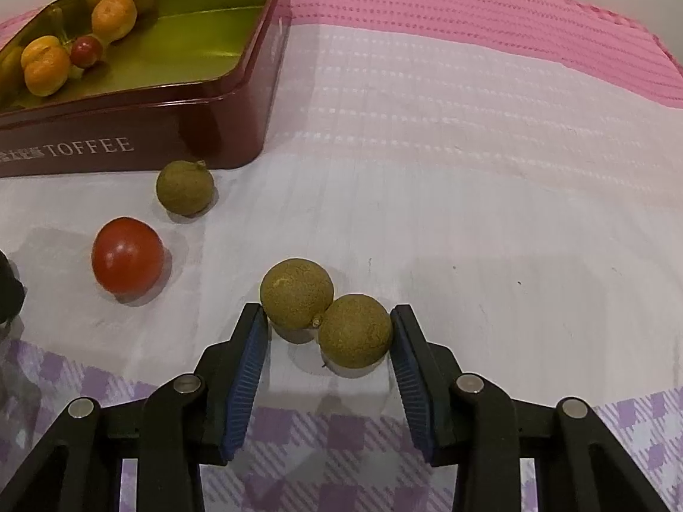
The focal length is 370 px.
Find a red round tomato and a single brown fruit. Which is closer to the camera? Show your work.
Red round tomato: at (127, 256), depth ~ 12.2 cm
Single brown fruit: at (183, 189), depth ~ 14.4 cm
Compare the depths: 12.2 < 14.4
Answer: red round tomato
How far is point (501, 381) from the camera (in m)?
0.120
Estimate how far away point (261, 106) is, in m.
0.171
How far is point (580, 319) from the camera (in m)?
0.131
